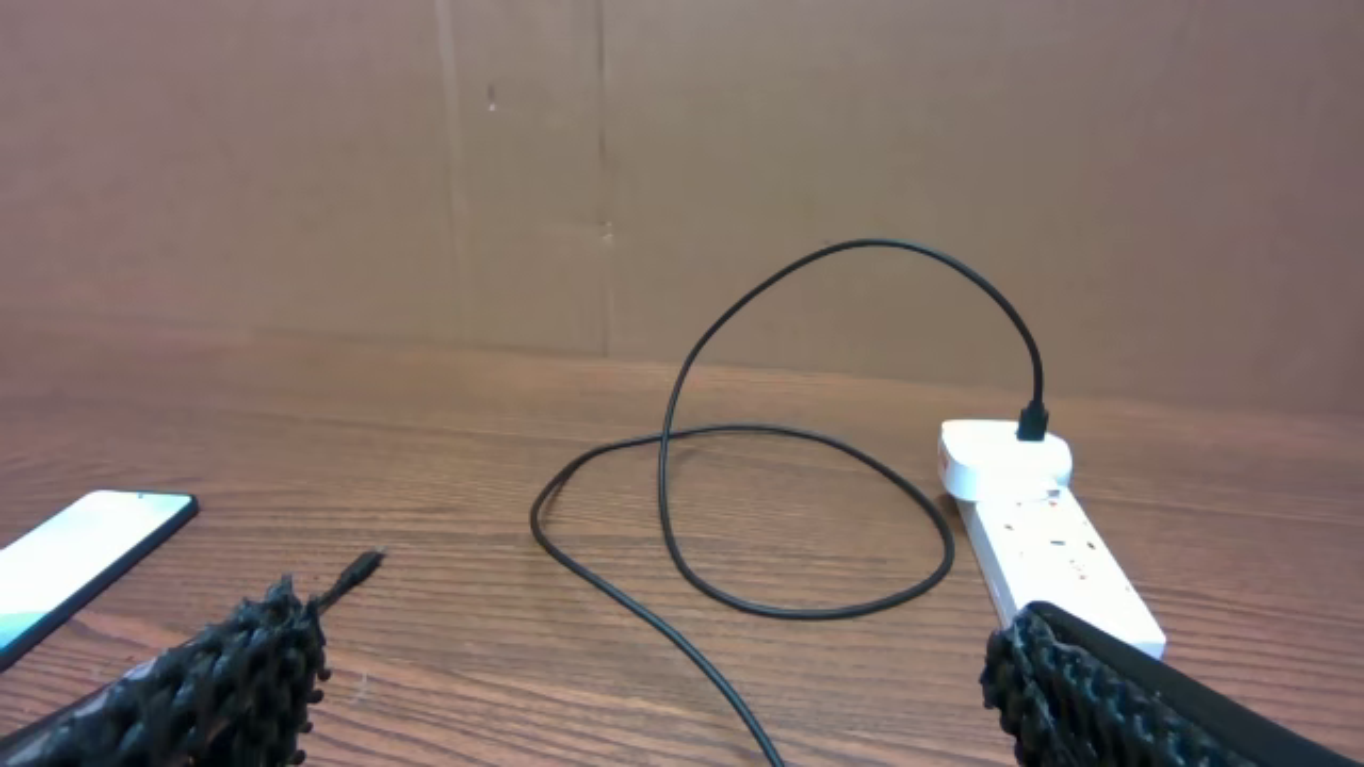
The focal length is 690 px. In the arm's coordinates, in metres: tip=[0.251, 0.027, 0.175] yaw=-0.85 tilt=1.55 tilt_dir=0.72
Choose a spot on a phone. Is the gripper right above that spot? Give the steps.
Phone: pixel (73, 555)
Going straight down, the gripper lands: below the picture
Error right in the picture: about -0.334 m
Error up in the picture: about 0.228 m
Picture right, in the arm's axes = (cos(yaw), sin(yaw)) = (cos(-0.85), sin(-0.85)) = (0.660, -0.751)
Picture up, in the arm's axes = (-sin(yaw), cos(yaw)) = (0.751, 0.660)
Move = error right * picture right + error up * picture up = -0.334 * (0.660, -0.751) + 0.228 * (0.751, 0.660) = (-0.049, 0.401) m
Goal = tip + move = (0.251, 0.027) + (-0.049, 0.401) = (0.202, 0.428) m
Length of the move = sqrt((-0.049)^2 + 0.401^2) = 0.404 m
Lined up (within 0.02 m)? 0.404 >= 0.02, so no
